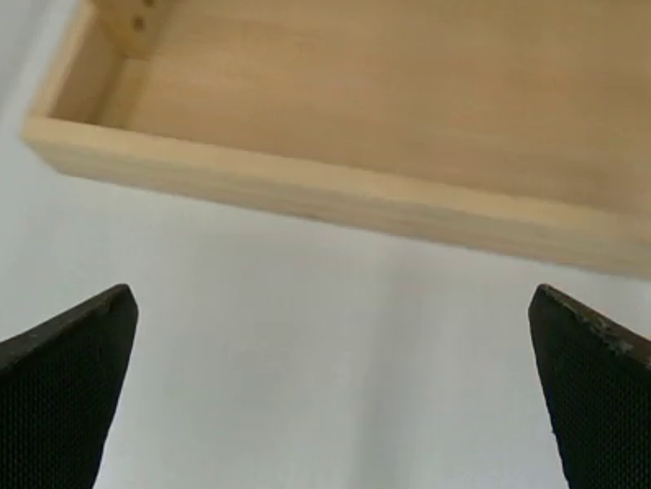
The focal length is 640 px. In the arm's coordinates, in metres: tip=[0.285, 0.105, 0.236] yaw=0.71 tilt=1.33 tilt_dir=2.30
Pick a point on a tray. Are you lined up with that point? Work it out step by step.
Tray: at (396, 58)
Where the gripper would land if lowered straight down: (371, 427)
Offset right in the image ~ 0.023 m
Offset up in the image ~ 0.236 m
Image right, in the arm's axes = (cos(yaw), sin(yaw)) = (cos(0.71), sin(0.71)) = (0.758, 0.652)
Image up, in the arm's axes = (-sin(yaw), cos(yaw)) = (-0.652, 0.758)
Move = offset right * image right + offset up * image up = 0.023 * (0.758, 0.652) + 0.236 * (-0.652, 0.758) = (-0.136, 0.194) m
Target = tip + move = (0.285, 0.105) + (-0.136, 0.194) = (0.149, 0.299) m
Length of the move = sqrt((-0.136)**2 + 0.194**2) = 0.237 m
Lined up (within 0.02 m)? 0.237 >= 0.02, so no
